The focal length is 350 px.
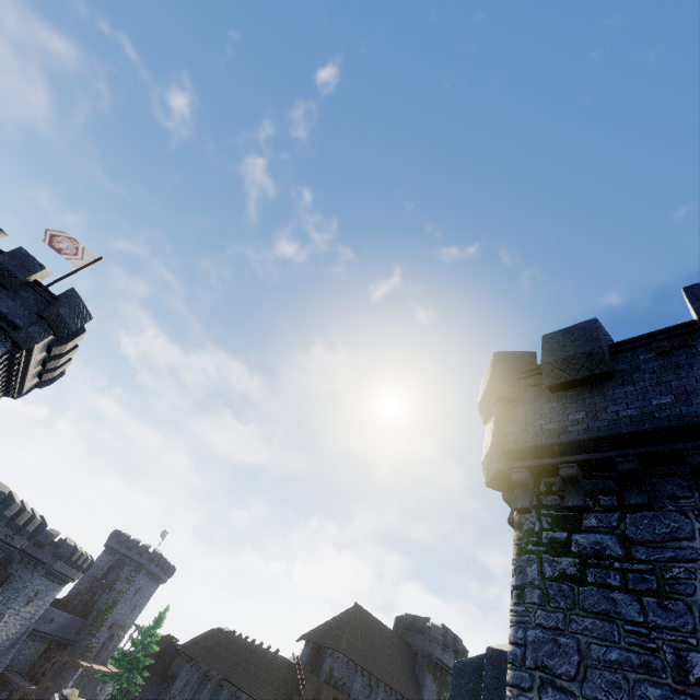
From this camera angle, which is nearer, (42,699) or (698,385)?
(698,385)

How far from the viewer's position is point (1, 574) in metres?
40.3

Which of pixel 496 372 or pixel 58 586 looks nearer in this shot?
pixel 496 372

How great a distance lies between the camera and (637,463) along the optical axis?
20.9ft

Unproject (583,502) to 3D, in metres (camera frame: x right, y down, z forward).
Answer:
(4.45, 2.91, 6.67)

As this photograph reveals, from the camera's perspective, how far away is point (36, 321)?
644 inches

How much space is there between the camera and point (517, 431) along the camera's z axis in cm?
848

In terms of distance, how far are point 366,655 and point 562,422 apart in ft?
147

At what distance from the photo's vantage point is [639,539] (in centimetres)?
580

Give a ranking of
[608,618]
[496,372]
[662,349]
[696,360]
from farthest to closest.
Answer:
[496,372]
[662,349]
[696,360]
[608,618]

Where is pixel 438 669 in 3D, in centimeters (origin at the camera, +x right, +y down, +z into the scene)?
(1122, 4076, 4459)

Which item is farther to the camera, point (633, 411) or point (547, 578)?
point (633, 411)

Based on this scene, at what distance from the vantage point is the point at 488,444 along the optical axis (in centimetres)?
884

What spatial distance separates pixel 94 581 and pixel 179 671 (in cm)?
3620

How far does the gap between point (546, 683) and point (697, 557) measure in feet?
9.63

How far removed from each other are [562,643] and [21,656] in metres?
76.7

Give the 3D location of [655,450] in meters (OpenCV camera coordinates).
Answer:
(5.46, 1.79, 6.25)

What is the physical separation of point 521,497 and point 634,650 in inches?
113

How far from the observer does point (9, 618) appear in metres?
41.2

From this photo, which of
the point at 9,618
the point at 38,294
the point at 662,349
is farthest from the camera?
the point at 9,618

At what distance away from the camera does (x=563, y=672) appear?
5.24 metres

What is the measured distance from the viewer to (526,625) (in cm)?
598

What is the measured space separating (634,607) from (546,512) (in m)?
1.98
